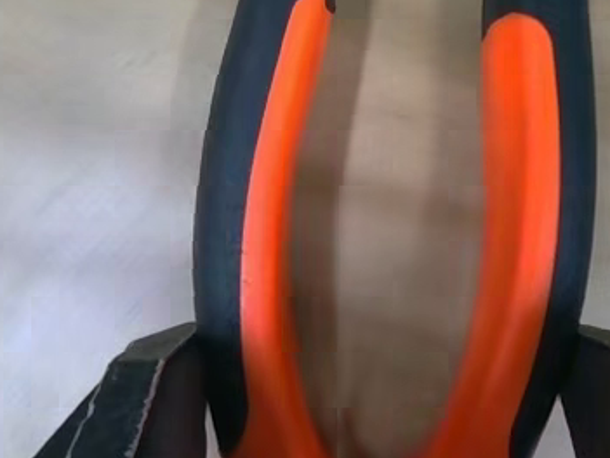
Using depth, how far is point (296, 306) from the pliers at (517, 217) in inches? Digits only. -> 1.5
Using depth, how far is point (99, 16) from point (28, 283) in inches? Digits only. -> 1.8
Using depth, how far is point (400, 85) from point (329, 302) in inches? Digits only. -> 1.5
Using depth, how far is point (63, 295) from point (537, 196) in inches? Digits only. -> 3.0
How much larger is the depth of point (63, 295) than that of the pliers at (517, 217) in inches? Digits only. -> 0.9
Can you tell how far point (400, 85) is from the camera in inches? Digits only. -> 4.5
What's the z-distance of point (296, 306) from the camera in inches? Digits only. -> 4.3
